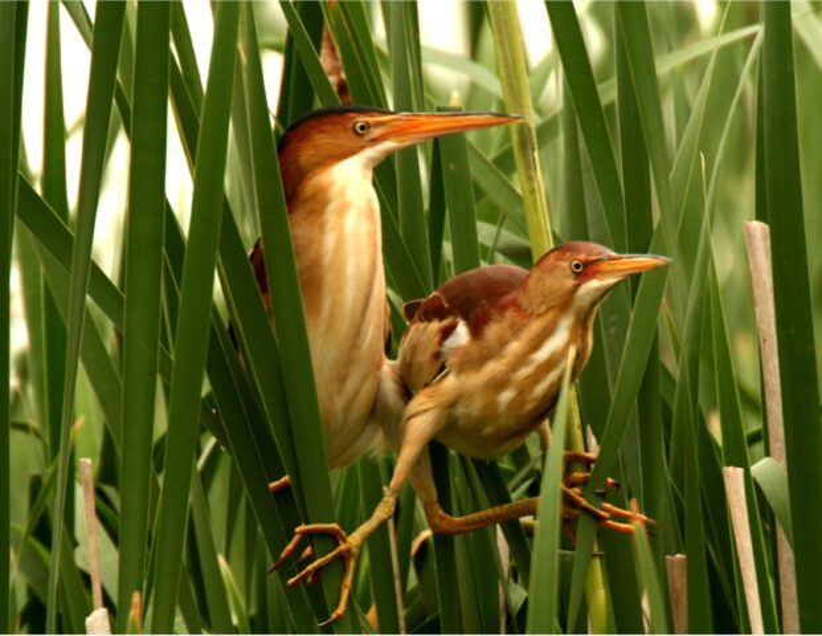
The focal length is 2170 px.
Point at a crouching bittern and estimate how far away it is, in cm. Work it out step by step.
Location: (487, 380)
Edge pixels: (328, 619), (591, 243)
Apparent size = sqrt((591 - 328)^2 + (619 - 243)^2) = 459 px
Physical size ≈ 15.8 cm
Distance = focal length * physical size / apparent size = 2170 * 15.8 / 459 = 74.7 cm
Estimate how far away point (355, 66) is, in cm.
73.7
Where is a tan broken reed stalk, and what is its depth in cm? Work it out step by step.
Location: (773, 396)
Edge pixels: (757, 221), (793, 631)
Apparent size = sqrt((793 - 757)^2 + (631 - 221)^2) = 412 px
Physical size ≈ 13.4 cm
Distance = focal length * physical size / apparent size = 2170 * 13.4 / 412 = 70.6 cm
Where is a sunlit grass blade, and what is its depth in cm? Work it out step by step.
Location: (193, 317)
Edge pixels: (162, 630), (225, 4)
Apparent size = sqrt((225 - 162)^2 + (630 - 4)^2) = 629 px
Physical size ≈ 17.8 cm
Distance = focal length * physical size / apparent size = 2170 * 17.8 / 629 = 61.4 cm
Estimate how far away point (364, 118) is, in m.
0.757
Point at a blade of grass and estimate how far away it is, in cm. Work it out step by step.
Location: (286, 312)
Edge pixels: (249, 9), (339, 624)
Apparent size = sqrt((339 - 249)^2 + (624 - 9)^2) = 622 px
Physical size ≈ 18.3 cm
Distance = focal length * physical size / apparent size = 2170 * 18.3 / 622 = 63.8 cm
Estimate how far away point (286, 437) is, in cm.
65.6
